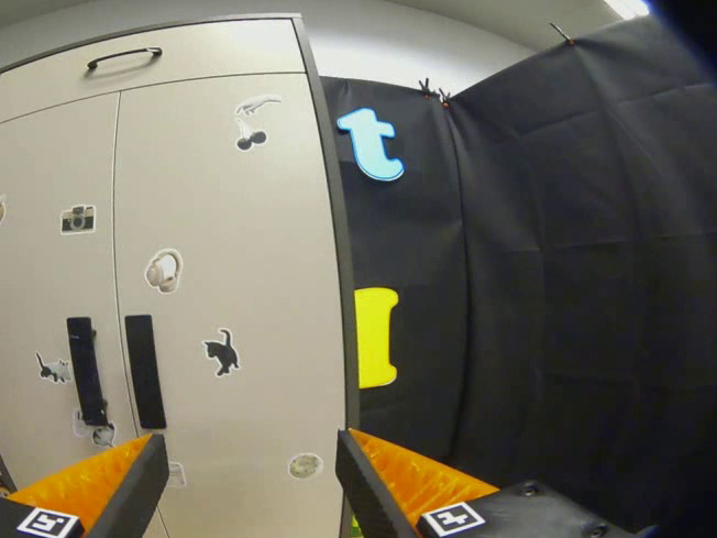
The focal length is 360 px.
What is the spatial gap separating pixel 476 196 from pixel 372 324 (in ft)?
1.943

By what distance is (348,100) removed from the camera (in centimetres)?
121.2

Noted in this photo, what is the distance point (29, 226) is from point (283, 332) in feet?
1.272

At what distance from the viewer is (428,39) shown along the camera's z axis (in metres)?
1.574

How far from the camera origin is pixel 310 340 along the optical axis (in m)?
0.408

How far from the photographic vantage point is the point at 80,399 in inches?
11.85

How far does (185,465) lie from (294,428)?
0.515 feet

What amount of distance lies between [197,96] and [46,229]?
29.3 cm

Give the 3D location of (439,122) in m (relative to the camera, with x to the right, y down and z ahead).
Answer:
(0.351, -0.626, 1.250)

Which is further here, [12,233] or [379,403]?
[379,403]

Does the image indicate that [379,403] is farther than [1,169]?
Yes

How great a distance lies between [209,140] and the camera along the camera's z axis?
38.4cm

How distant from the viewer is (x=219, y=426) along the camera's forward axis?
14.54 inches

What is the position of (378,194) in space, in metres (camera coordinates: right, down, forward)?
(0.080, -0.290, 1.207)

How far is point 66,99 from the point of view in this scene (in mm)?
328

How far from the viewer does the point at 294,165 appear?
1.350 ft

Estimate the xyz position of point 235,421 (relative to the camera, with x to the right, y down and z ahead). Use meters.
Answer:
(-0.139, 0.215, 0.376)

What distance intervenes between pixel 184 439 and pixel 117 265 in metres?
0.265

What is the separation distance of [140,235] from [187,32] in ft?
1.243

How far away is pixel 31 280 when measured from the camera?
12.57 inches
